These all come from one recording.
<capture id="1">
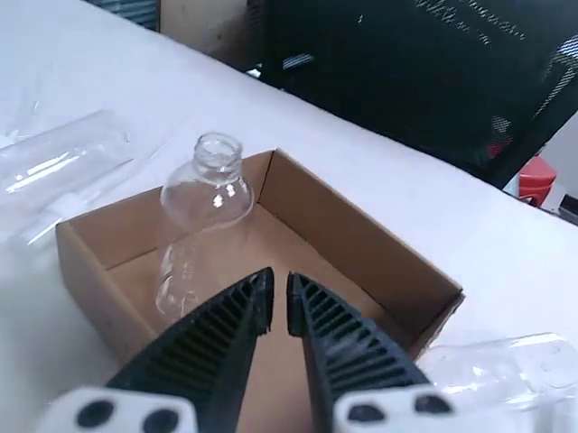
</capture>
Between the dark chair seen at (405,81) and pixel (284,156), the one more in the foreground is pixel (284,156).
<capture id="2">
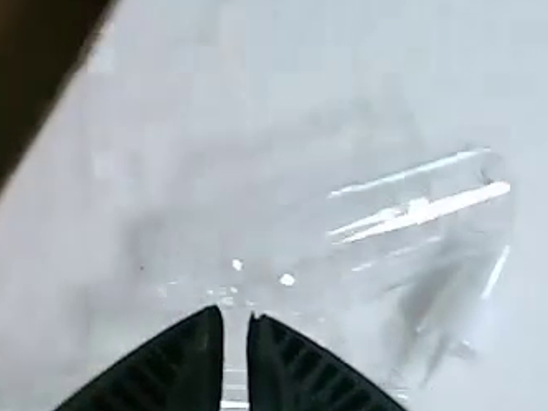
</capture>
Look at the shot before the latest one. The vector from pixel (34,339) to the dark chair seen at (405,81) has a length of 0.490 metres.
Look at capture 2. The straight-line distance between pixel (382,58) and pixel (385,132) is 0.027 metres.
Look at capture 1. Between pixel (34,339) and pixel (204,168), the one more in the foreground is pixel (204,168).
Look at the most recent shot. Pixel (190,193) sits 0.235 metres from the camera.
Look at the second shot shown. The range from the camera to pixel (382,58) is 0.265 metres.
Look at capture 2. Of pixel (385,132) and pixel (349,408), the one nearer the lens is pixel (349,408).
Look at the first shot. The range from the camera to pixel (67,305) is 0.218 metres.
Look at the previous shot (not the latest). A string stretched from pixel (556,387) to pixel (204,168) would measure 0.265 metres.
